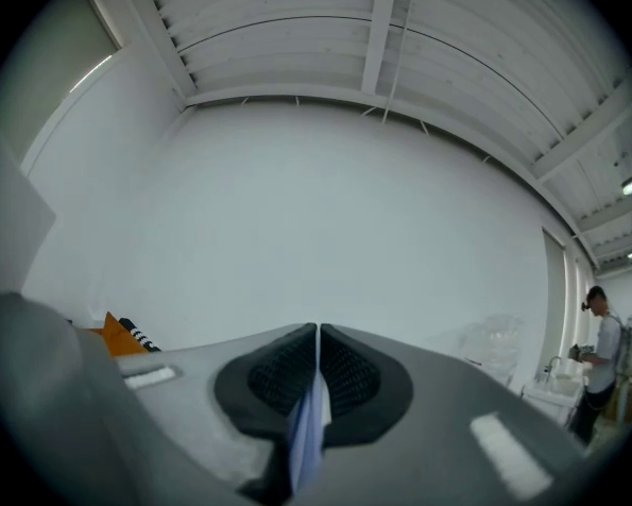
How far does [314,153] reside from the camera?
37.15 inches

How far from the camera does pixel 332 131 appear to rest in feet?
3.263

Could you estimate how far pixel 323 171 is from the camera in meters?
0.902

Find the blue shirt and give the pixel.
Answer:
(306, 441)

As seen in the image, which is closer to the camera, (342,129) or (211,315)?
(211,315)

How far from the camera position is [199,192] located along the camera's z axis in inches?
35.87

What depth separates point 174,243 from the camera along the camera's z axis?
828 millimetres

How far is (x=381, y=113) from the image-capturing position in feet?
3.372

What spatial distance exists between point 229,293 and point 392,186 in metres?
1.089

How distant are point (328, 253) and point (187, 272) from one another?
2.659ft

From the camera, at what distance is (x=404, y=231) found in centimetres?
79.9

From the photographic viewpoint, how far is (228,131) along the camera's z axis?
3.475ft

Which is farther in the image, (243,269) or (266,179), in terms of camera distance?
(266,179)

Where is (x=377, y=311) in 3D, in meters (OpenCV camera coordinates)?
(0.292, 0.283, 0.714)

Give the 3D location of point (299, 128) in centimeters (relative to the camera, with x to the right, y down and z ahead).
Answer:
(-13.2, -94.1, 101.7)

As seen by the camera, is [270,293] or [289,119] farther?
[289,119]

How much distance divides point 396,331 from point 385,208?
2.107 feet

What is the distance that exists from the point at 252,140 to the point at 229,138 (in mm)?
230
